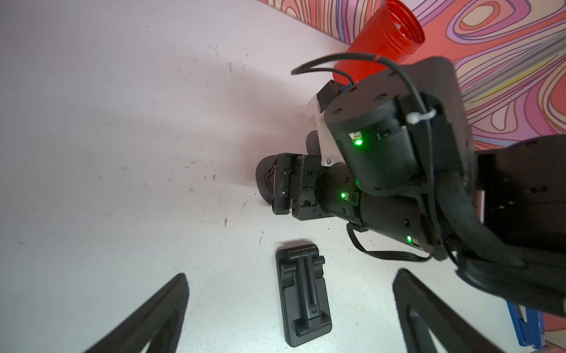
Question: What left-right shift would put the TCP in line with the red cup, in centimetres? Say it as you would aloud.
Answer: right by nineteen centimetres

Question: How far must the end effector move forward until its tips are level with the red cup, in centimetres? Say it as you would aloud.
Answer: thirty-six centimetres

